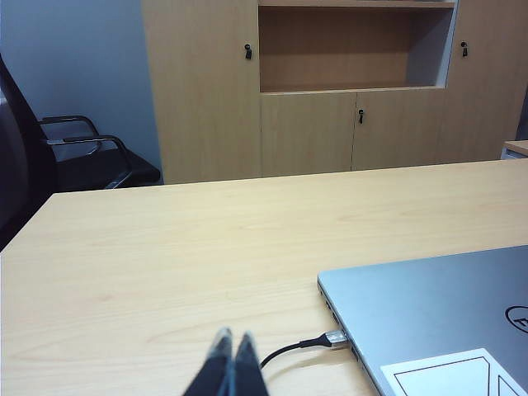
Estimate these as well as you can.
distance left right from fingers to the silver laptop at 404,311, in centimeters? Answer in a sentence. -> The side offset from the fingertips to the silver laptop at 404,311 works out to 12.9 centimeters right.
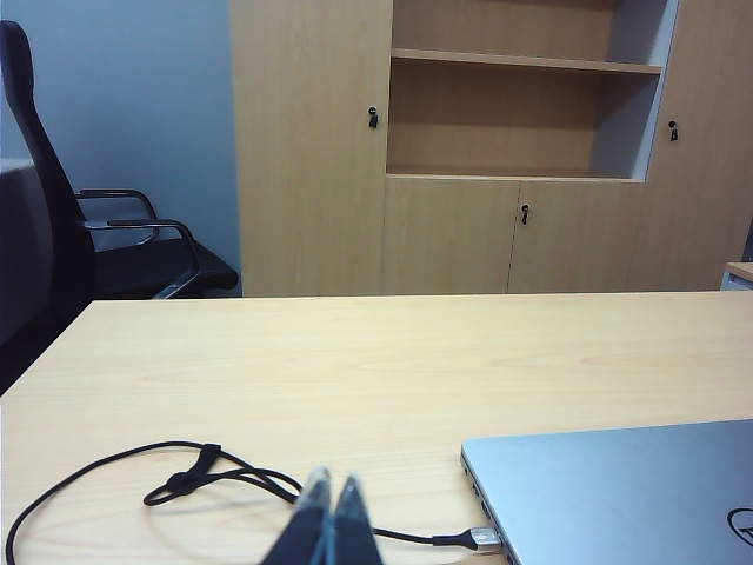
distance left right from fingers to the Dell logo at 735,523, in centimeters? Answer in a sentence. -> The side offset from the fingertips to the Dell logo at 735,523 works out to 22.7 centimeters right.
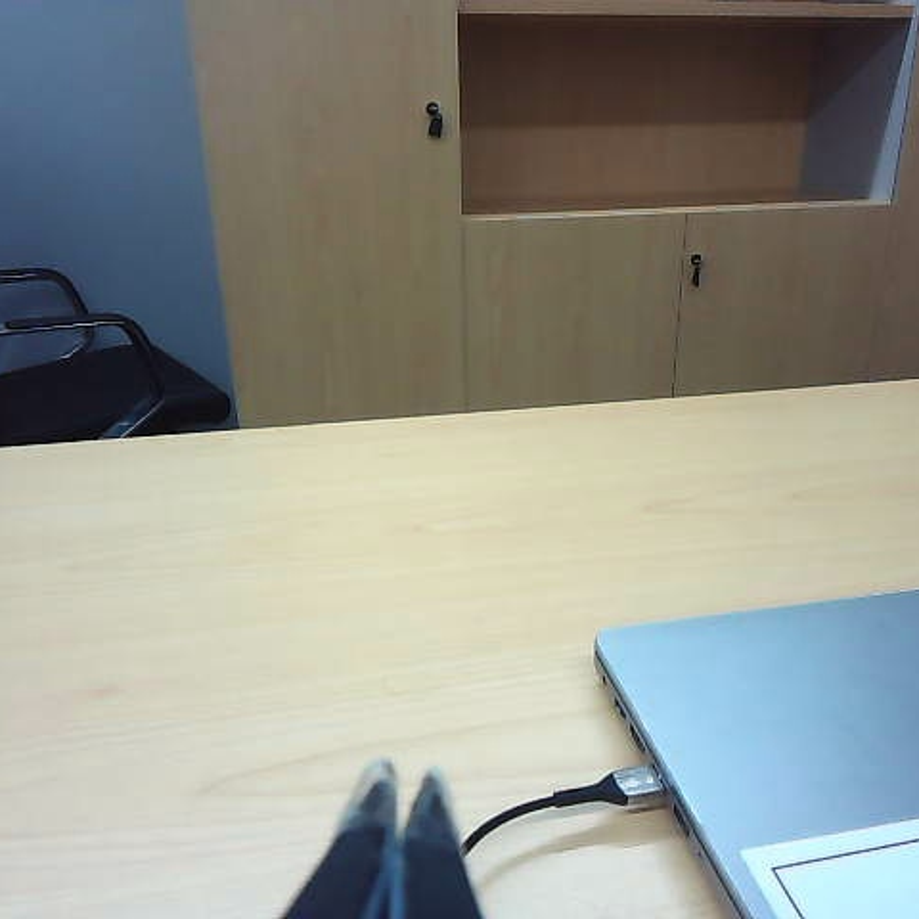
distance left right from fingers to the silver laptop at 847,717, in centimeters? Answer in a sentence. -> The side offset from the fingertips to the silver laptop at 847,717 works out to 15.0 centimeters right.
